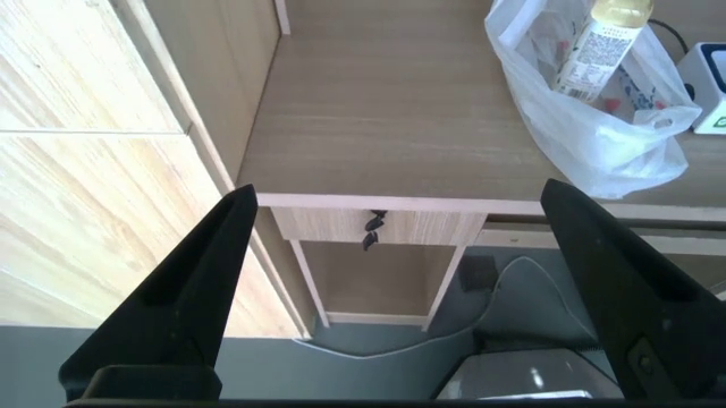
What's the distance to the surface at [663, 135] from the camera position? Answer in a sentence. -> It's about 34.7 cm away.
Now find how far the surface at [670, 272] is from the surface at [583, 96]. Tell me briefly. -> Just about 48.0 cm.
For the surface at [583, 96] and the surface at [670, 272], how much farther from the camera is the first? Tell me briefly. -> 39.3 cm behind.
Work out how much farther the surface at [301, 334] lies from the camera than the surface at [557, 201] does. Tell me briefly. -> By about 80.8 cm.
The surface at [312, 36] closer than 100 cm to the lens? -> Yep.
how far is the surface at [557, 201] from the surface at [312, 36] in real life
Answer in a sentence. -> It's about 56.6 cm.
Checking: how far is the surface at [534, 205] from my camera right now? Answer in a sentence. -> The camera is 42.4 cm from the surface at [534, 205].
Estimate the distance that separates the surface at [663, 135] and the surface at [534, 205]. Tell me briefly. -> roughly 13.5 cm
